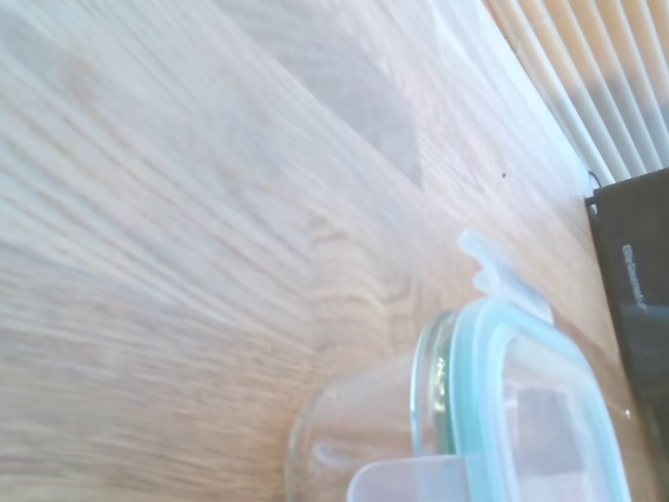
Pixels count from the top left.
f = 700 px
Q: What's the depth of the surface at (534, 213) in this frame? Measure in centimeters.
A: Roughly 53.1 cm.
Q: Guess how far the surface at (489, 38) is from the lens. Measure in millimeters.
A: Its depth is about 567 mm.
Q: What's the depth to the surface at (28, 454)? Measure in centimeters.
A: Around 12.7 cm.
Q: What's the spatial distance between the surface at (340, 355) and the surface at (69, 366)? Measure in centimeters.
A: Roughly 10.3 cm in a straight line.
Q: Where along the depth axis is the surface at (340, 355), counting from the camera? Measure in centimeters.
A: Close to 22.7 cm.
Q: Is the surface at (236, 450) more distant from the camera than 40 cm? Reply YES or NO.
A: NO
